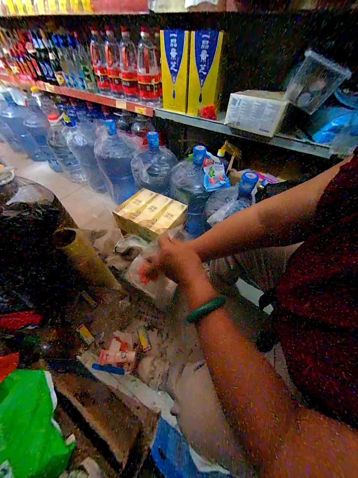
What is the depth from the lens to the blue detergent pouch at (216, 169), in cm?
70.2
